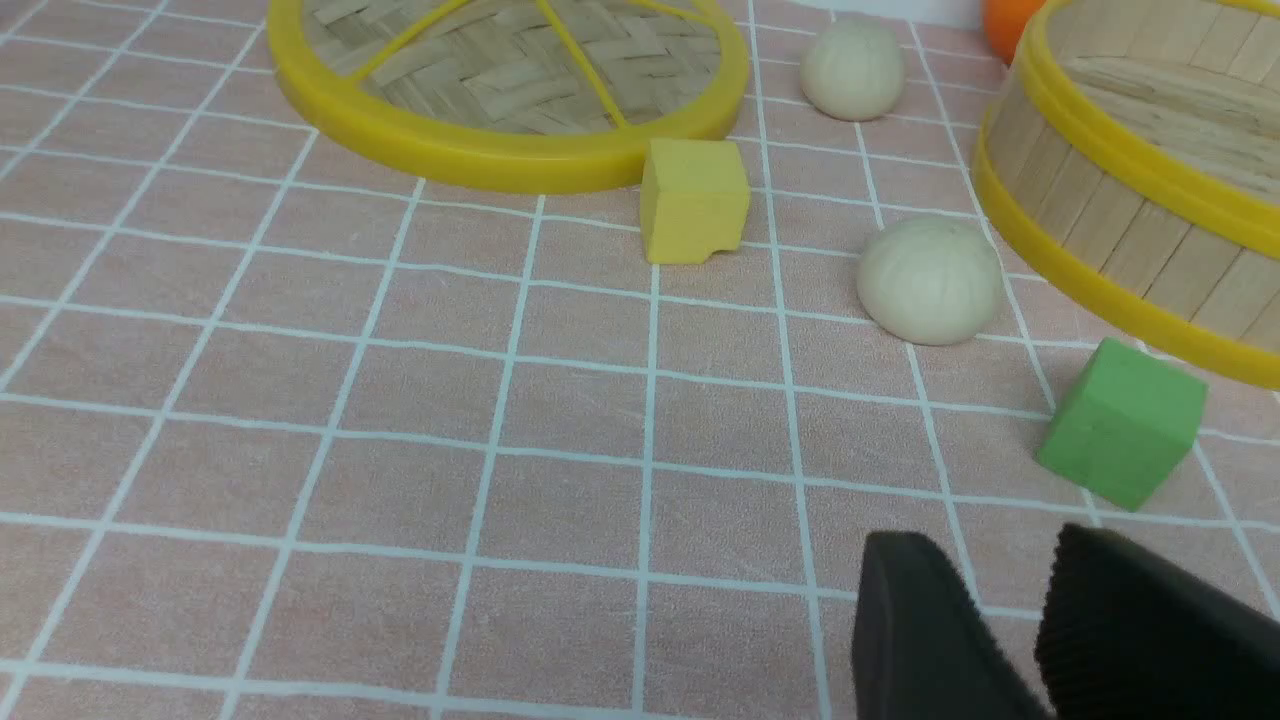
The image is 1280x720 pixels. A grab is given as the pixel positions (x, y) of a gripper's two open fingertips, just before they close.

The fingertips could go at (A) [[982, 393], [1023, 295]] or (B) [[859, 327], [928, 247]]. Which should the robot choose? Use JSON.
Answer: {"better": "B", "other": "slips"}

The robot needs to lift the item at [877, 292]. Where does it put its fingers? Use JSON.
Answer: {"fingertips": [[828, 259], [1017, 338]]}

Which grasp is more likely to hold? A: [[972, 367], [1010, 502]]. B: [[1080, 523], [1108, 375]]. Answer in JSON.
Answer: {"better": "B", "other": "slips"}

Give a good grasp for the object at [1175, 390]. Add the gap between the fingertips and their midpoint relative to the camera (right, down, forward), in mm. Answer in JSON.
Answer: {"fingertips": [[1017, 405], [1186, 491]], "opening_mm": 57, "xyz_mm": [152, 25, 303]}

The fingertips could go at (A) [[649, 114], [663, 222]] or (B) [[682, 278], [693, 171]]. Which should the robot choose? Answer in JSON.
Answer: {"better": "B", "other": "finger_hits_object"}

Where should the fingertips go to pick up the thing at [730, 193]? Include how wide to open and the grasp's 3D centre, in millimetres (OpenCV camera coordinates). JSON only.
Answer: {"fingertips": [[614, 219], [756, 222]], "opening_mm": 59, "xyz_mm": [17, -60, 361]}

